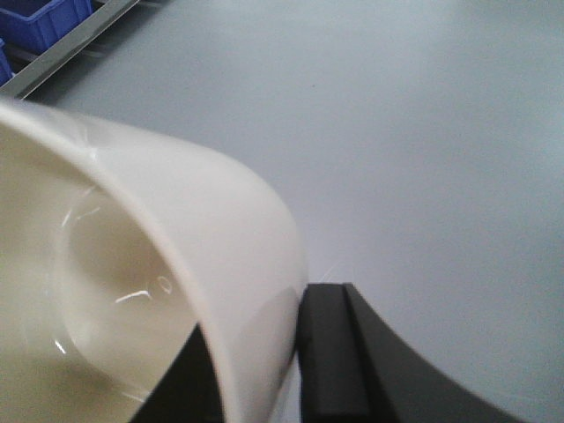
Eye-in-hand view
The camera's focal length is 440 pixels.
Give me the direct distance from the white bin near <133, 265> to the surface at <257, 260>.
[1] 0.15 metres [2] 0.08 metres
[2] 0.08 metres
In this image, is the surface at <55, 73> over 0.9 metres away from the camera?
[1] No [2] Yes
[2] Yes
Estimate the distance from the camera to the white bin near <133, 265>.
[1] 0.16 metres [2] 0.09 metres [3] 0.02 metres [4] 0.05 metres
[1] 0.16 metres
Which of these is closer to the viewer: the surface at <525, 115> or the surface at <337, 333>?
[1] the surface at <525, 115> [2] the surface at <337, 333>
[2] the surface at <337, 333>
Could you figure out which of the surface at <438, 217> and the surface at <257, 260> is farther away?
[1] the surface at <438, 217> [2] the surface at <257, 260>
[1] the surface at <438, 217>
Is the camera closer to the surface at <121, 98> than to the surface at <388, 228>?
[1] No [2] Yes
[1] No
